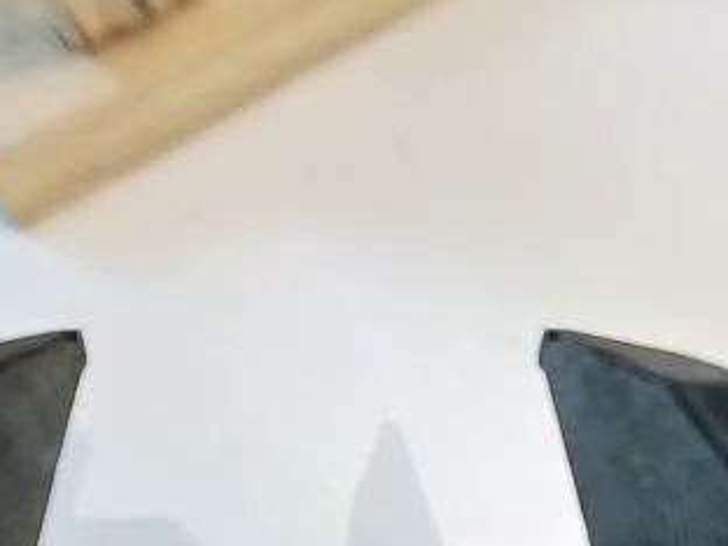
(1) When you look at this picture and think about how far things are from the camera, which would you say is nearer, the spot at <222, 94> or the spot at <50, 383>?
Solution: The spot at <50, 383>.
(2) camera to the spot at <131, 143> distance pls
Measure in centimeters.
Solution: 17 centimeters.
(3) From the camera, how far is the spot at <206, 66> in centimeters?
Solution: 17 centimeters.
